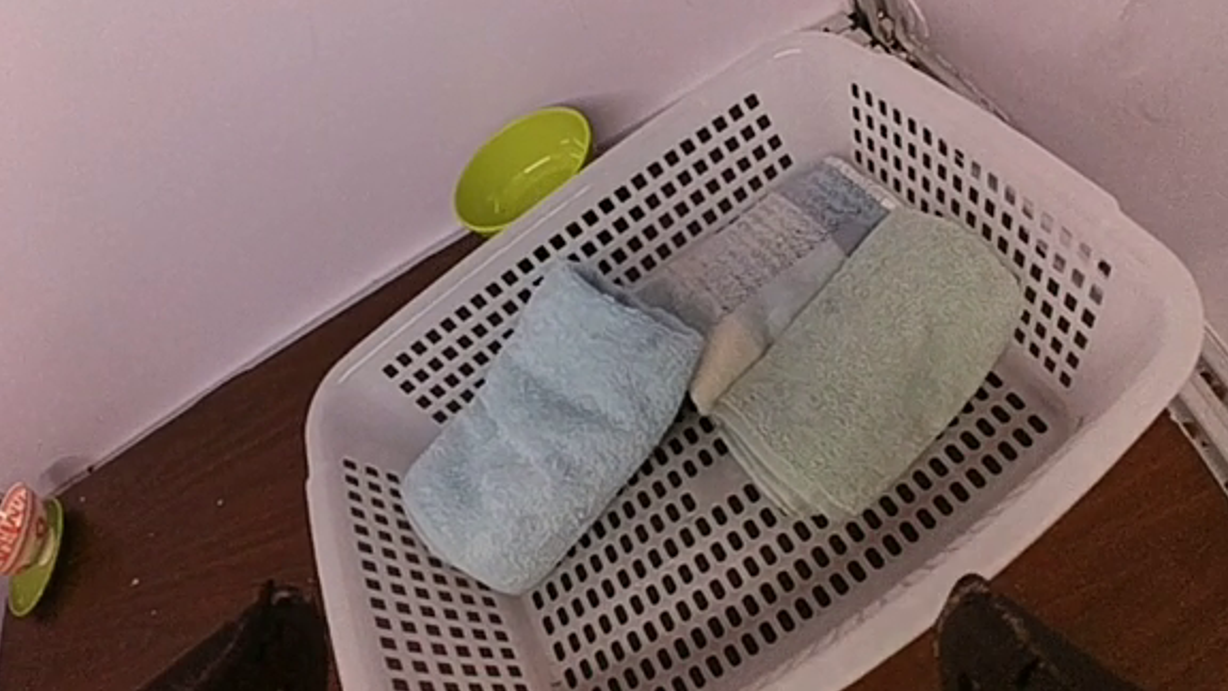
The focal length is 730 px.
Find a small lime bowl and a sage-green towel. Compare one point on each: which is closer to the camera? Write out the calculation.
Small lime bowl: at (536, 154), depth ≈ 53.9 cm
Sage-green towel: at (907, 331), depth ≈ 27.4 cm
Comparison: 27.4 < 53.9
Closer: sage-green towel
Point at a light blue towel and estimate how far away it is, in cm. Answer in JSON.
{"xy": [578, 399], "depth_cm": 31.8}
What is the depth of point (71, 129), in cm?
45.3
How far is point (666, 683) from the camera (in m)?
0.290
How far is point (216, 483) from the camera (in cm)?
53.4
